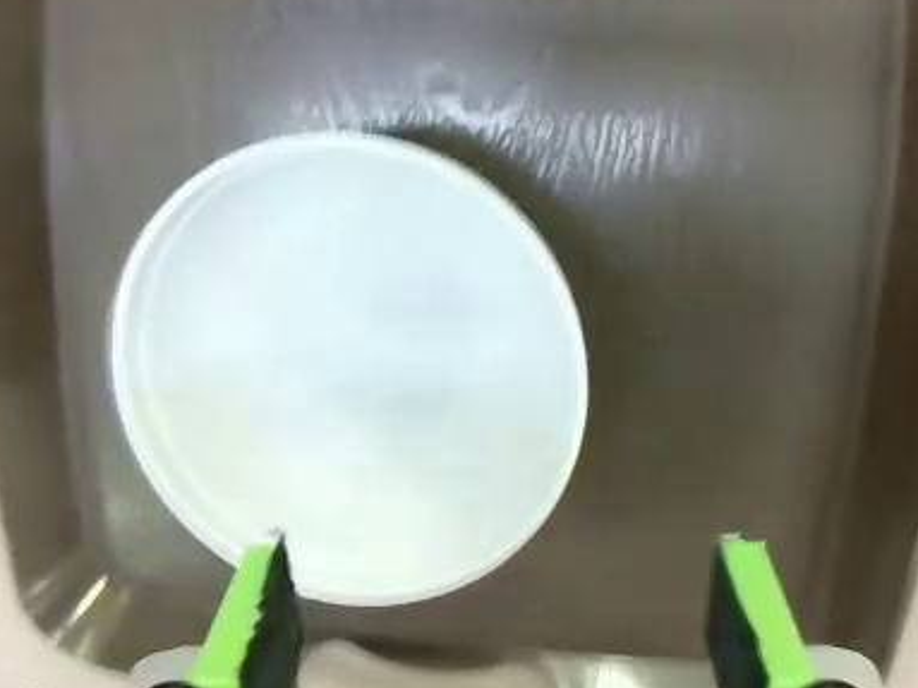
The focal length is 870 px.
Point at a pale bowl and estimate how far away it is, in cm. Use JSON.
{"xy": [348, 363], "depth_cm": 23.7}
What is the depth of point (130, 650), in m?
0.268
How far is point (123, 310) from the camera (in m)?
0.197
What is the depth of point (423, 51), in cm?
22.4
